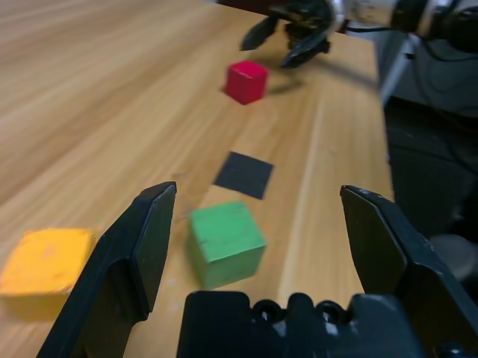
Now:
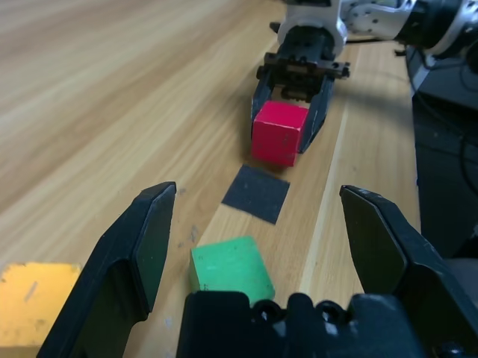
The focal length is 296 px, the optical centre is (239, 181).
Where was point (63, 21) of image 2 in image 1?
[51, 32]
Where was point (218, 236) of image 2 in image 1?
hidden
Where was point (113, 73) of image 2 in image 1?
[103, 77]
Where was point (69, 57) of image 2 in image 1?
[59, 64]
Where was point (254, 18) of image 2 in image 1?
[232, 25]
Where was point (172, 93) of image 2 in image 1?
[160, 93]
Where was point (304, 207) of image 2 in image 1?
[288, 185]
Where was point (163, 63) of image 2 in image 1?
[150, 67]
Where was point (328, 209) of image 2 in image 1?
[310, 186]
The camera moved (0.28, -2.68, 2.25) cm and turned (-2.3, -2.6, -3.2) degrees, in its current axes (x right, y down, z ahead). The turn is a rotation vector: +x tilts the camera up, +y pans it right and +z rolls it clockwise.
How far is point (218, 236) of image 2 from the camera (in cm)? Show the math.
Same point in image 1: hidden, so can't triangulate
Depth ≈ 22.1 cm
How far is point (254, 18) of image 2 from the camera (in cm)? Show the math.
Same point in image 1: (232, 25)
Lens distortion: small
With the camera's turn undone = (232, 25) rotated by (2.3, 2.6, 3.2) degrees = (255, 10)
Disparity in y = 10 − 18 = -8 px, too small to triangulate
Depth ≈ 56.0 cm
